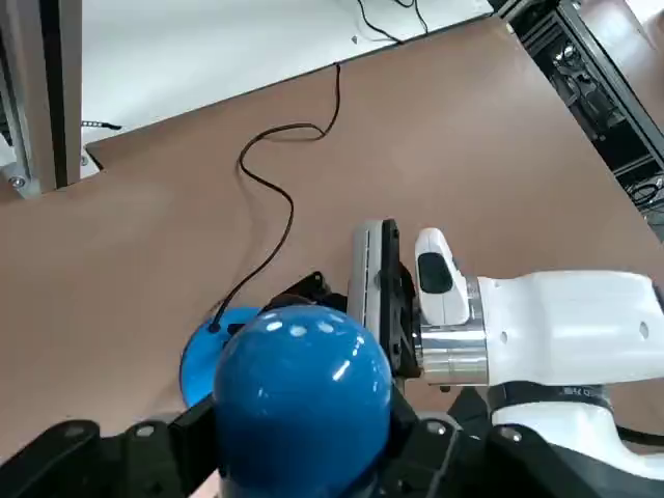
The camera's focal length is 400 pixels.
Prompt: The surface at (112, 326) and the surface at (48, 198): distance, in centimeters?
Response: 14.2 centimeters

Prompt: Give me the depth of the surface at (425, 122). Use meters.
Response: 0.773 meters

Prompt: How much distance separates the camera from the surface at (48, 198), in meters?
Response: 0.393 meters

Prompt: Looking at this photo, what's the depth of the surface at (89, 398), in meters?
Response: 0.353 meters

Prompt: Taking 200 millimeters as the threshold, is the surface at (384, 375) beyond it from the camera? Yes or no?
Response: no

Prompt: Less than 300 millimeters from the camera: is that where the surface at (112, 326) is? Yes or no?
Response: no

